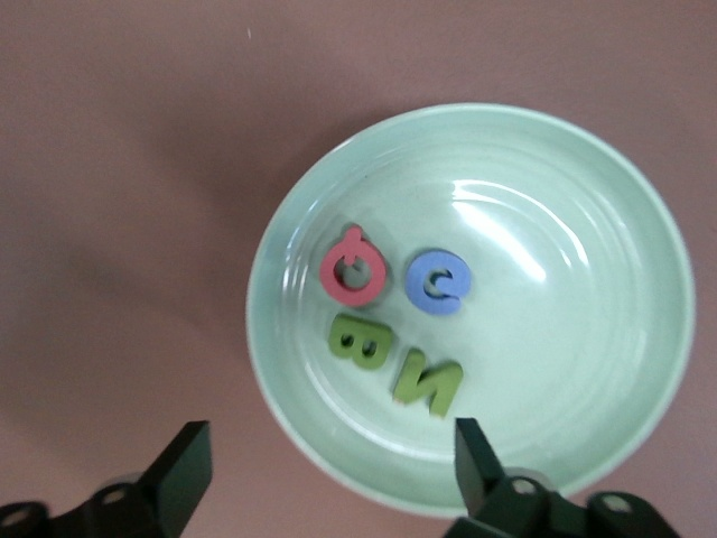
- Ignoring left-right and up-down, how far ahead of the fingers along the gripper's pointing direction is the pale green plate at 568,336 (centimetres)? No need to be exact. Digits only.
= 4
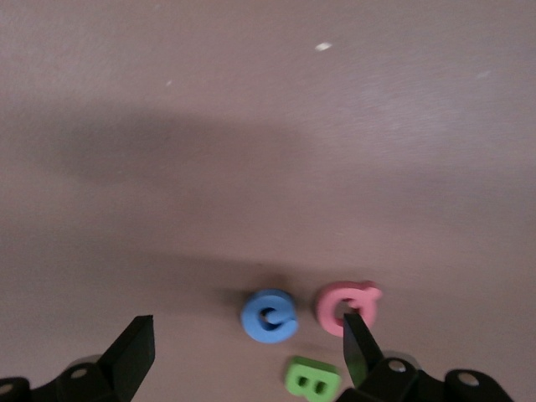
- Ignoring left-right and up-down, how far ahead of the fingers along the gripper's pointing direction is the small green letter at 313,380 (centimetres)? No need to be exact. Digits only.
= 3
